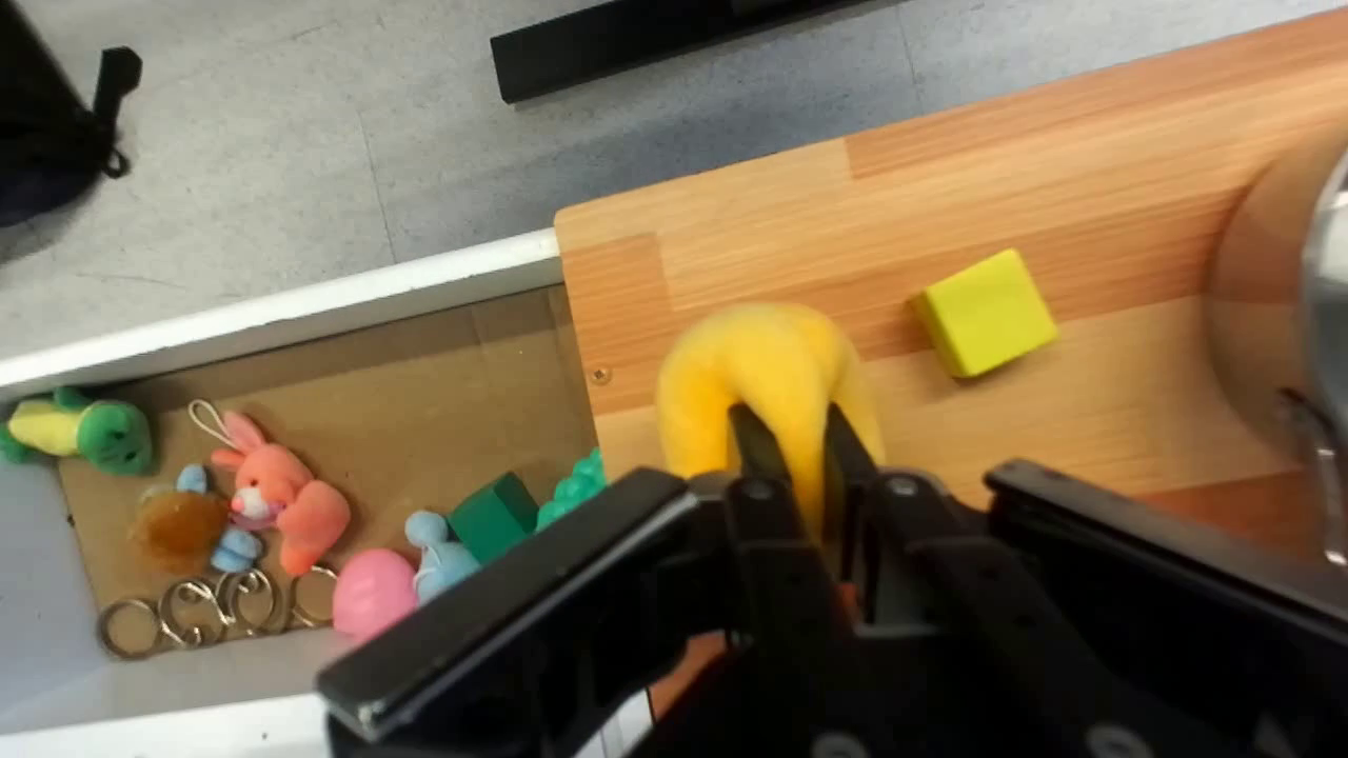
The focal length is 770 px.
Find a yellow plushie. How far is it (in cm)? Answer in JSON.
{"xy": [727, 373], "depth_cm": 17.2}
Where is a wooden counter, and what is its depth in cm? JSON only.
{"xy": [1054, 192], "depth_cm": 25.1}
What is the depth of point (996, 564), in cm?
9.8
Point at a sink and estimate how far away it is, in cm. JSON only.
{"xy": [402, 373], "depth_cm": 38.8}
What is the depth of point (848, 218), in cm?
26.2
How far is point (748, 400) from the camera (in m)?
0.166
